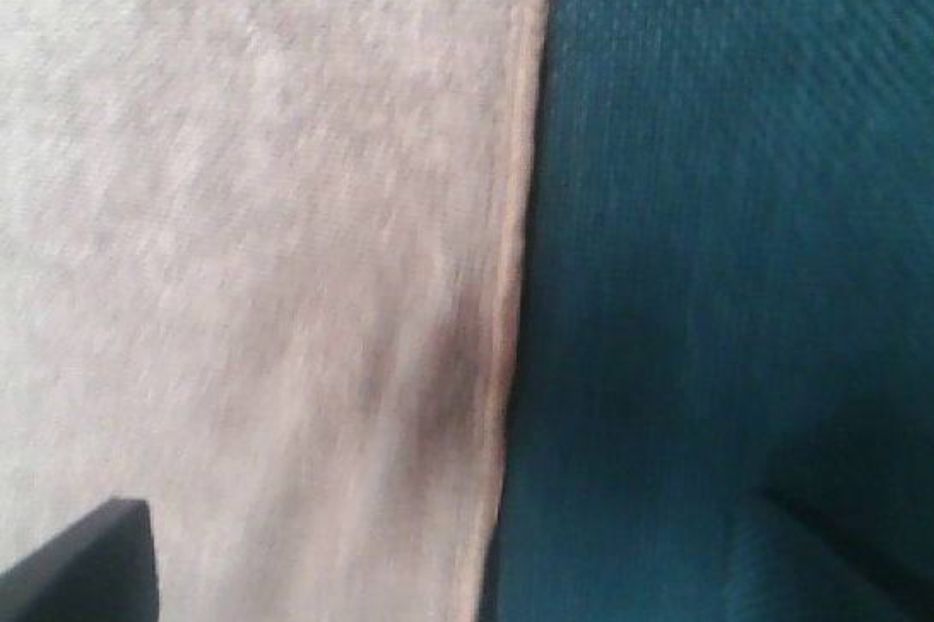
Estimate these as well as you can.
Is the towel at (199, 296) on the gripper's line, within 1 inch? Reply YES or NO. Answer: NO
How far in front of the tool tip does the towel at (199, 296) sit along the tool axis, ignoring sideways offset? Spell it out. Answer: two inches
